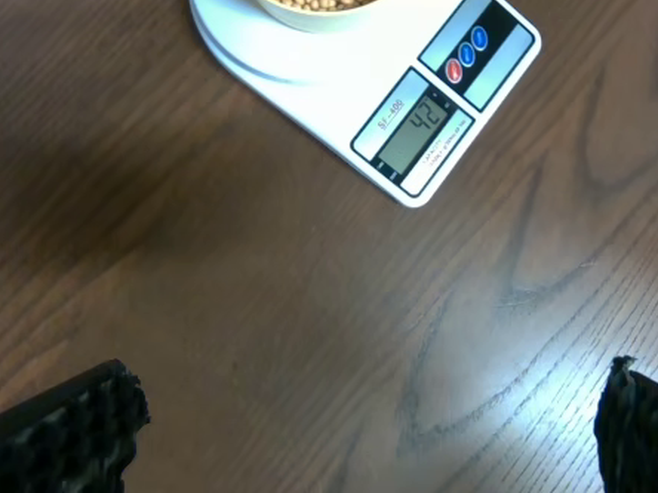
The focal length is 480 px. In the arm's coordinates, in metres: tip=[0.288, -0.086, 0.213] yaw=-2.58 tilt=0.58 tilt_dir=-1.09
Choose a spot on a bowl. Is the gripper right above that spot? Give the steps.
Bowl: at (313, 21)
Going straight down, the gripper lands at: (354, 320)
Error right in the image ~ -0.027 m
Error up in the image ~ 0.165 m
Image right, in the arm's axes = (cos(yaw), sin(yaw)) = (cos(-2.58), sin(-2.58)) = (-0.846, -0.533)
Image up, in the arm's axes = (-sin(yaw), cos(yaw)) = (0.533, -0.846)
Move = error right * image right + error up * image up = -0.027 * (-0.846, -0.533) + 0.165 * (0.533, -0.846) = (0.111, -0.125) m
New position = tip + move = (0.288, -0.086) + (0.111, -0.125) = (0.399, -0.211) m
Distance to move = sqrt(0.111**2 + (-0.125)**2) = 0.167 m
Lined up (within 0.02 m)? 0.167 >= 0.02, so no
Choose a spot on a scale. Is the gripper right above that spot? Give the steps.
Scale: at (394, 86)
Going straight down, the gripper lands at: (354, 320)
Error right in the image ~ 0.023 m
Error up in the image ~ 0.149 m
Image right, in the arm's axes = (cos(yaw), sin(yaw)) = (cos(-2.58), sin(-2.58)) = (-0.846, -0.533)
Image up, in the arm's axes = (-sin(yaw), cos(yaw)) = (0.533, -0.846)
Move = error right * image right + error up * image up = 0.023 * (-0.846, -0.533) + 0.149 * (0.533, -0.846) = (0.060, -0.138) m
New position = tip + move = (0.288, -0.086) + (0.060, -0.138) = (0.348, -0.224) m
Distance to move = sqrt(0.060**2 + (-0.138)**2) = 0.150 m
Lined up (within 0.02 m)? 0.150 >= 0.02, so no
